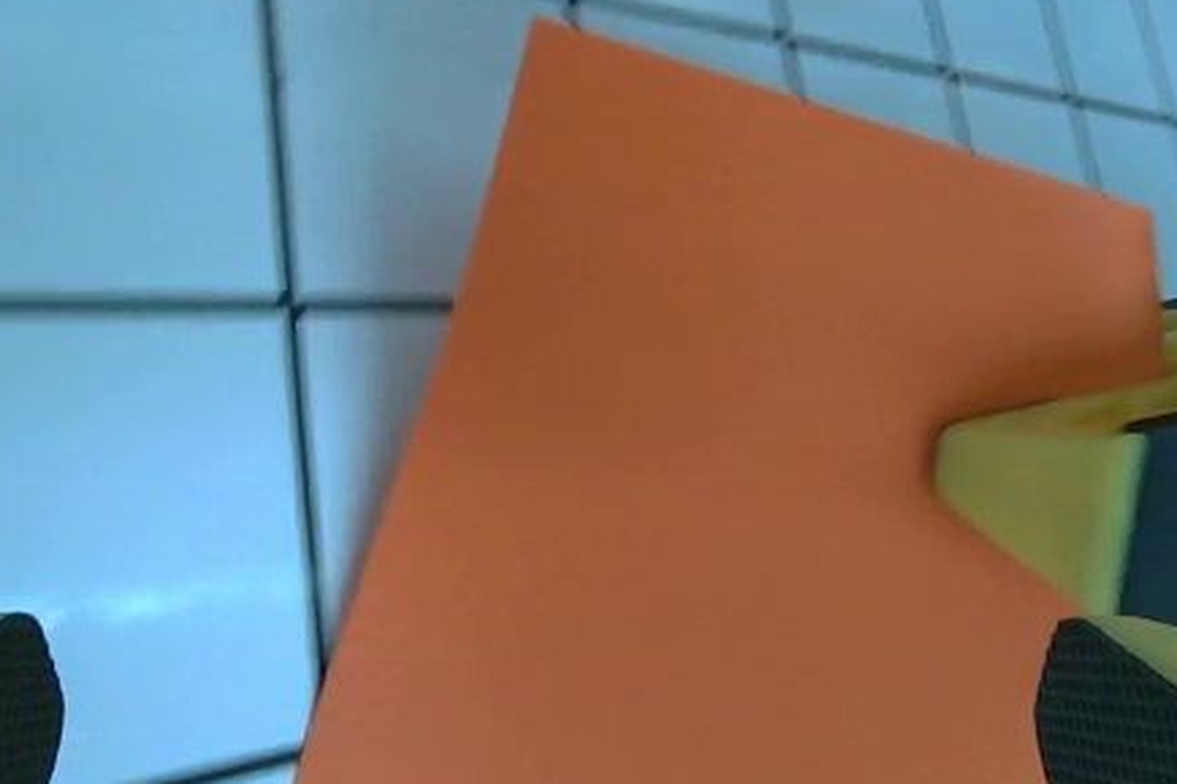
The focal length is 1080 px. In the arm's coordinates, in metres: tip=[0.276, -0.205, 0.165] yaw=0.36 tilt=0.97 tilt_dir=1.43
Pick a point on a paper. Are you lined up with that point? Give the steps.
Paper: at (728, 543)
Where the gripper would land, going straight down: (94, 660)
Gap right in the picture: about 0.102 m
Gap up in the picture: about 0.023 m
Picture right, in the arm's axes = (cos(yaw), sin(yaw)) = (cos(0.36), sin(0.36)) = (0.936, 0.352)
Picture up, in the arm's axes = (-sin(yaw), cos(yaw)) = (-0.352, 0.936)
Move = gap right * picture right + gap up * picture up = 0.102 * (0.936, 0.352) + 0.023 * (-0.352, 0.936) = (0.087, 0.057) m
New position = tip + move = (0.276, -0.205) + (0.087, 0.057) = (0.363, -0.148) m
Distance to move = sqrt(0.087^2 + 0.057^2) = 0.104 m
Lined up (within 0.02 m)? 0.104 >= 0.02, so no
